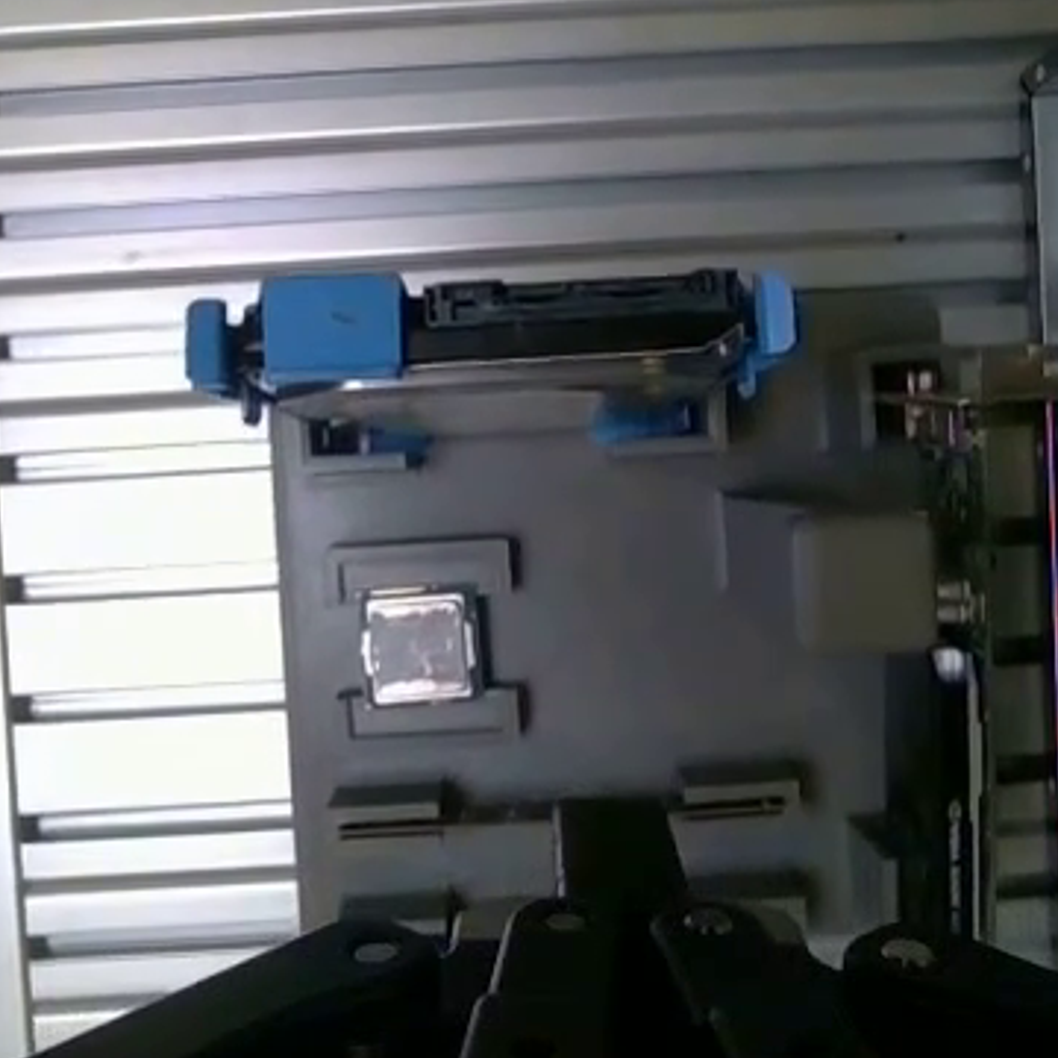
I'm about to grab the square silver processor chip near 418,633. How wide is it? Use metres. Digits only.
0.036
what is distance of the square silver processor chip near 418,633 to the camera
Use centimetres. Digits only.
36.1
